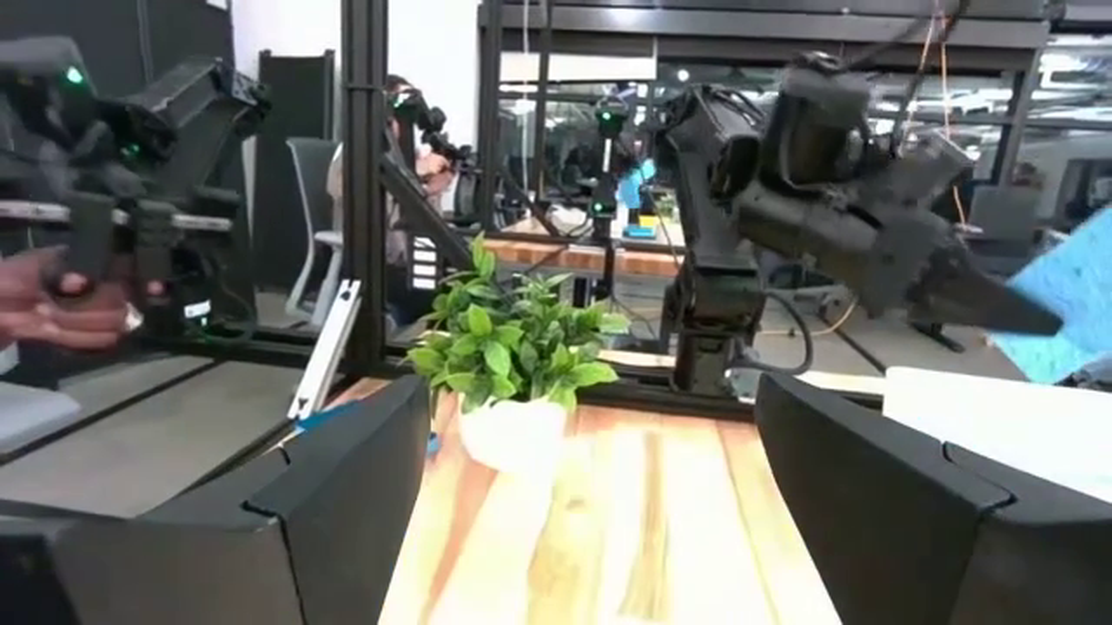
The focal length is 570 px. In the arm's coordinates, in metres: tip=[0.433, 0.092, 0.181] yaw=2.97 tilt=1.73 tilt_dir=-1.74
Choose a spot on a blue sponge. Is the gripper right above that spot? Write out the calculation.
Blue sponge: pixel (1067, 276)
Spot straight below the gripper: below the picture
Gap right in the picture: about 0.290 m
Gap up in the picture: about 0.219 m
Picture right, in the arm's axes = (cos(yaw), sin(yaw)) = (cos(2.97), sin(2.97)) = (-0.985, 0.171)
Picture up, in the arm's axes = (-sin(yaw), cos(yaw)) = (-0.171, -0.985)
Move = gap right * picture right + gap up * picture up = 0.290 * (-0.985, 0.171) + 0.219 * (-0.171, -0.985) = (-0.323, -0.166) m
New position = tip + move = (0.433, 0.092) + (-0.323, -0.166) = (0.110, -0.074) m
Length of the move = sqrt((-0.323)^2 + (-0.166)^2) = 0.363 m
Lined up (within 0.02 m)? 0.363 >= 0.02, so no
